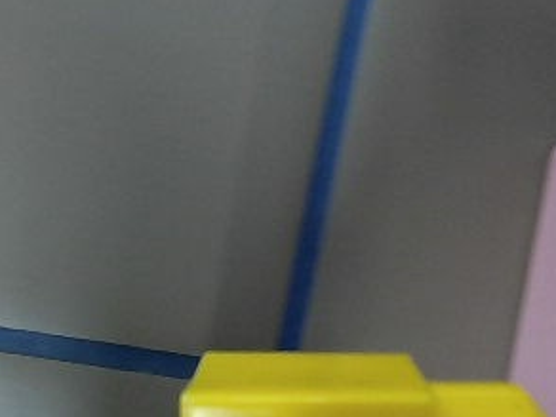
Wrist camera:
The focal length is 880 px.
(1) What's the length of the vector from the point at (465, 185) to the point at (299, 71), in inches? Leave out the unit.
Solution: 3.4
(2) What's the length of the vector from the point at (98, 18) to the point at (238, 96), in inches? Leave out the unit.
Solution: 2.5
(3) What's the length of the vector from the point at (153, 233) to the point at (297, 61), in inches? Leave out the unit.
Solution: 3.7
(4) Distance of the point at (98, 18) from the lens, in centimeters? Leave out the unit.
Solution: 36.5
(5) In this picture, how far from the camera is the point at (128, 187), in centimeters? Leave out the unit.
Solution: 36.5
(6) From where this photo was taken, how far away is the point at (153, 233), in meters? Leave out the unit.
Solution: 0.365
